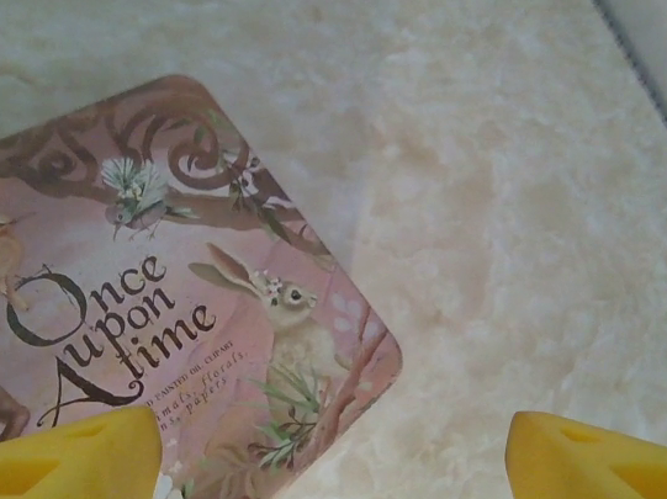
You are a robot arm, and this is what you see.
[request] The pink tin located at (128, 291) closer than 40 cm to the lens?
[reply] Yes.
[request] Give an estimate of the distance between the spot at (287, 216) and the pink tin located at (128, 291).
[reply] Roughly 7.6 cm.
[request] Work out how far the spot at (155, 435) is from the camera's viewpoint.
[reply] Roughly 9.3 cm.
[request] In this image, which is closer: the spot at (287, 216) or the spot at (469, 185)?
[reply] The spot at (287, 216).
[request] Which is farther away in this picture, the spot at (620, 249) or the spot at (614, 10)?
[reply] The spot at (614, 10).
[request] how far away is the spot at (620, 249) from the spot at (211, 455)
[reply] Roughly 40.1 cm.
